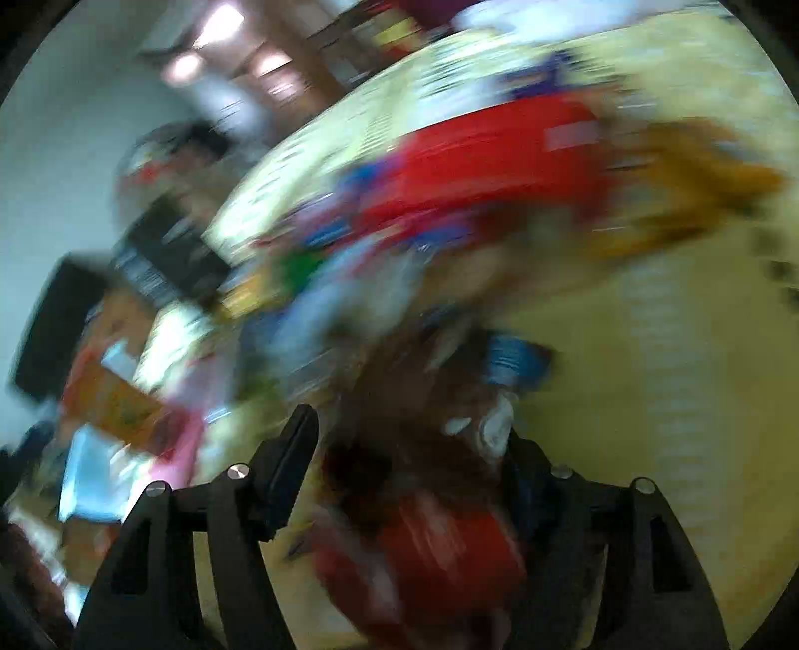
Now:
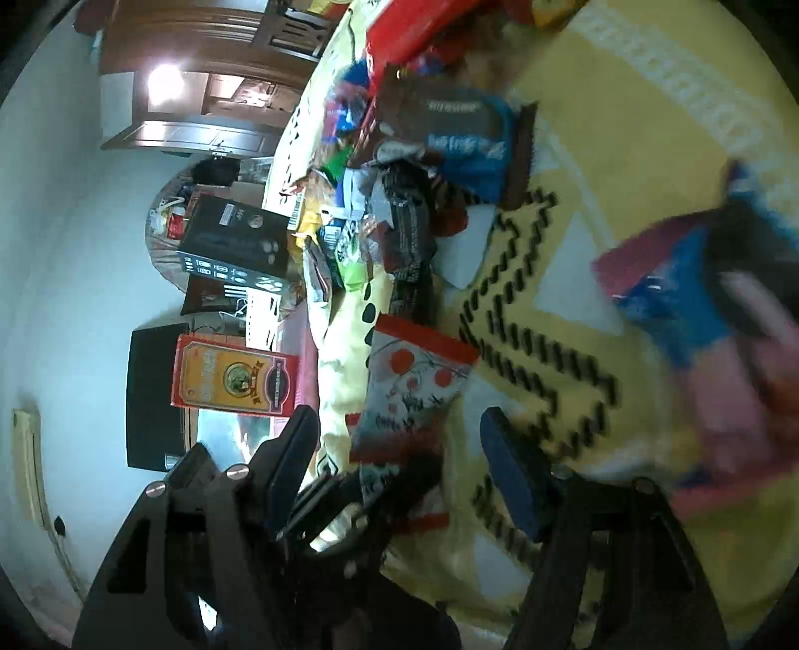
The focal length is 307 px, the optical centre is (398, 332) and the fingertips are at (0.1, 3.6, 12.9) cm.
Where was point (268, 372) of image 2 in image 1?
[155, 421]
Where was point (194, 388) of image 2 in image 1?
[83, 408]
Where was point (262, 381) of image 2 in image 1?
[149, 427]
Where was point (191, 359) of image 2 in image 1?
[88, 380]
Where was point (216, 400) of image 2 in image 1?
[103, 424]
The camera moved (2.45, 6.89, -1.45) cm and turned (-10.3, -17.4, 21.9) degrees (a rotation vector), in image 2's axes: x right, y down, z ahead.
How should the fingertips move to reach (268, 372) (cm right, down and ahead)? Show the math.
Same point in image 1: (155, 421)
Lens distortion: too large to triangulate
Depth: about 32.4 cm
Right of the camera: about -14.8 cm
Down from the camera: about 4.6 cm
Offset = (right, down, depth) - fingertips = (-14.8, 4.6, 32.4) - (0.1, 3.6, 12.9) = (-14.9, 1.0, 19.5) cm
Would the fingertips close on that exact spot? no
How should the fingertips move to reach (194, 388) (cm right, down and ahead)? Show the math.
Same point in image 1: (83, 408)
Lens distortion: too large to triangulate
Depth: about 26.5 cm
Right of the camera: about -21.4 cm
Down from the camera: about 5.8 cm
Offset = (right, down, depth) - fingertips = (-21.4, 5.8, 26.5) - (0.1, 3.6, 12.9) = (-21.5, 2.2, 13.6) cm
Would the fingertips close on that exact spot? no
